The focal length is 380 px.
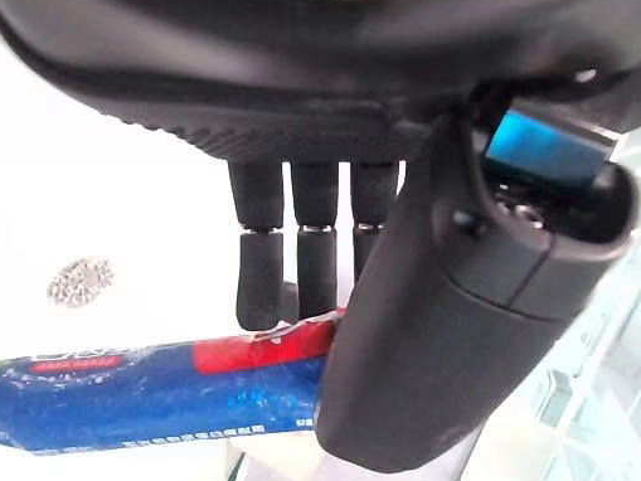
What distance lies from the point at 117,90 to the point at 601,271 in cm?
6.7

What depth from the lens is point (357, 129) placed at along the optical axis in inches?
2.45

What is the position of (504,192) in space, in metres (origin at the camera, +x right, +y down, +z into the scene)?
(0.024, -0.006, 0.048)

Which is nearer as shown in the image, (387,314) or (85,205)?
(387,314)

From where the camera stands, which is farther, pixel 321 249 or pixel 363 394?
pixel 321 249

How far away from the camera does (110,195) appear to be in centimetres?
39.7

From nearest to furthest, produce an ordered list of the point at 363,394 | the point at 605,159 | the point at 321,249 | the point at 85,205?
1. the point at 605,159
2. the point at 363,394
3. the point at 321,249
4. the point at 85,205

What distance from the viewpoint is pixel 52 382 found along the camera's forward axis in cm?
10.4

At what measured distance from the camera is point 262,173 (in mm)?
129

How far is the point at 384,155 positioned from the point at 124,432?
0.095m

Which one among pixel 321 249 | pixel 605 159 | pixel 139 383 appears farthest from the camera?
pixel 321 249

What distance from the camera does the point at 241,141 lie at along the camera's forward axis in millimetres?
77

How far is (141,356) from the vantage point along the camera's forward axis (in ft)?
0.347

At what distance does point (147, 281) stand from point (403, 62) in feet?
1.468

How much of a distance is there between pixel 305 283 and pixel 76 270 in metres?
0.346

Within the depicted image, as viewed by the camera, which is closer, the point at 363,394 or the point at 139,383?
the point at 363,394

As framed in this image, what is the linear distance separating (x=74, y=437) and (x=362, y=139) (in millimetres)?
103

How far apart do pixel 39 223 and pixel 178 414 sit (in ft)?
1.101

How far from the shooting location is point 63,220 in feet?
1.220

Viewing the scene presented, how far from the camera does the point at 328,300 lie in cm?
14.6

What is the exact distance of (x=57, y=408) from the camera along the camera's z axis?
0.328ft

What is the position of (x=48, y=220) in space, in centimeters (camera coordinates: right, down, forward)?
(-24.1, -1.6, 35.9)

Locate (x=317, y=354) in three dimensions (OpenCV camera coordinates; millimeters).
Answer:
(-1, 30, 98)
